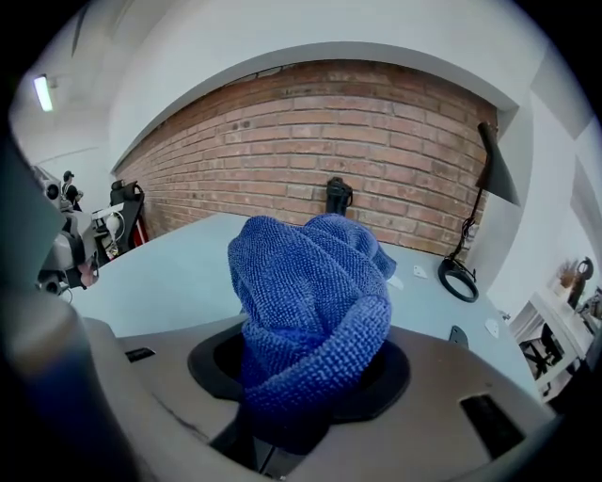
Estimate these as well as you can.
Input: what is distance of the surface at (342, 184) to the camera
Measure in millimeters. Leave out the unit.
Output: 445
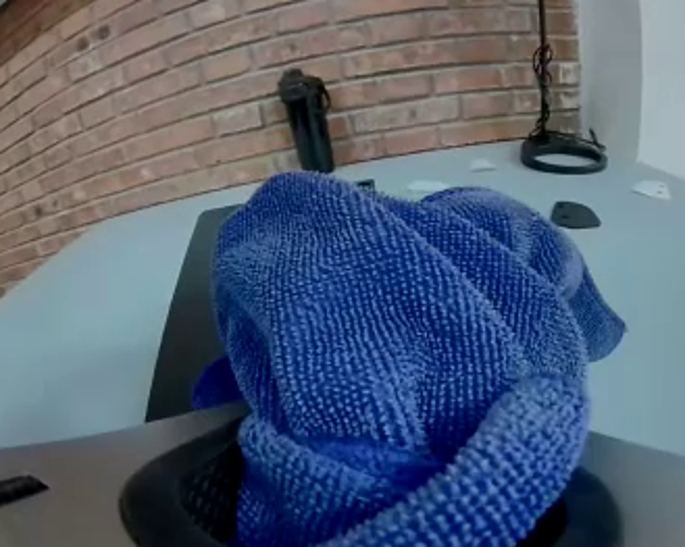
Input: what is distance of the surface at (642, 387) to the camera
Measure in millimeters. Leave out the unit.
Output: 131
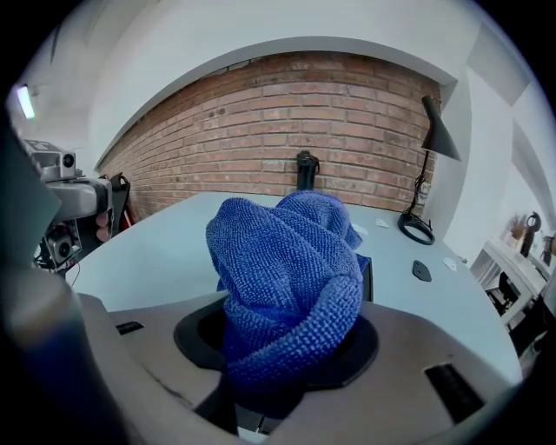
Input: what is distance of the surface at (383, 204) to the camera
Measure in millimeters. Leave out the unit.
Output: 519
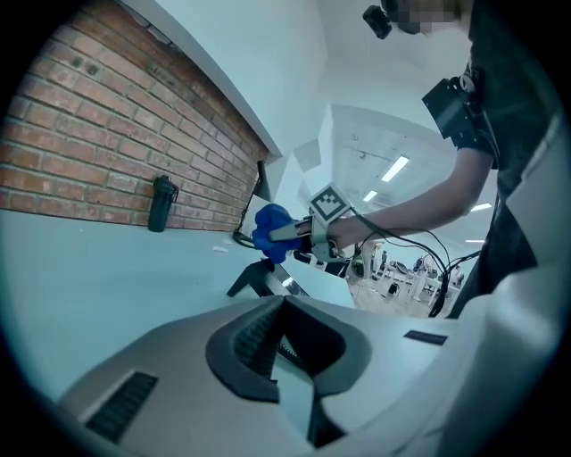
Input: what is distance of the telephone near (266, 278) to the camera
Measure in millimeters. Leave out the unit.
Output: 252
